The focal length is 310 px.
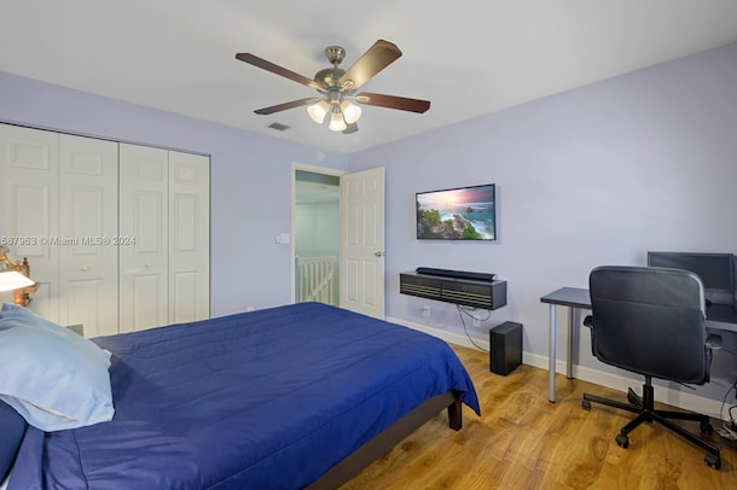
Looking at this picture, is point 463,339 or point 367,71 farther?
point 463,339

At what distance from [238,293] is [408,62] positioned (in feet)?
9.59

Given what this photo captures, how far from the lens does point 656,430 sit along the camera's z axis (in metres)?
2.01

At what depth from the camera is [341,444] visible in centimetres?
126

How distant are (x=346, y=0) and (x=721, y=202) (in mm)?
2731

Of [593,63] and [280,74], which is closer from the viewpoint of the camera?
[280,74]

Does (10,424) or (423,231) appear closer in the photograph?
(10,424)

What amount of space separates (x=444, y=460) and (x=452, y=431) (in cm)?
28

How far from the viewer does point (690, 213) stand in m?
2.21

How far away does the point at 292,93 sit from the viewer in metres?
2.71

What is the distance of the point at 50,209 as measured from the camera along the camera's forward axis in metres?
2.53

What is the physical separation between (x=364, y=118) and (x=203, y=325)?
2.53 meters

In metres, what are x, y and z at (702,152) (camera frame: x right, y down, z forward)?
(2.31, -0.64, 2.17)

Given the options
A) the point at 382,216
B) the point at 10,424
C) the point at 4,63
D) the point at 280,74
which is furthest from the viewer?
the point at 382,216

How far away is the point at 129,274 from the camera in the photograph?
9.56 feet

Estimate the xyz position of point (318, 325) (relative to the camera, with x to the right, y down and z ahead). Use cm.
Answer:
(-34, 55, 216)

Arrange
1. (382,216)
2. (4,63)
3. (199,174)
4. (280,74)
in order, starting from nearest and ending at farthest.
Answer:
(280,74)
(4,63)
(199,174)
(382,216)

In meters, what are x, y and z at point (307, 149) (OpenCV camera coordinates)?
(-0.82, -1.30, 4.20)

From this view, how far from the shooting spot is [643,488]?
1.57 m

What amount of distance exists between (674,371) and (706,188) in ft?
4.30

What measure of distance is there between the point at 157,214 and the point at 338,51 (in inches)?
92.3

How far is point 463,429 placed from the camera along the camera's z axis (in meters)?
2.03

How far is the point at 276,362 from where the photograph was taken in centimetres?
156
